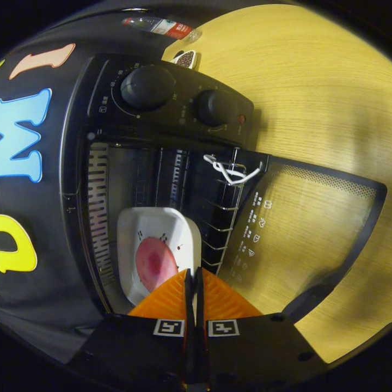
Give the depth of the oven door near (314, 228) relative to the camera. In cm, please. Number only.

13.2

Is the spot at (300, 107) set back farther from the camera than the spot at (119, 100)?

yes

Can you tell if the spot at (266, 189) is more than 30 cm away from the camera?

no

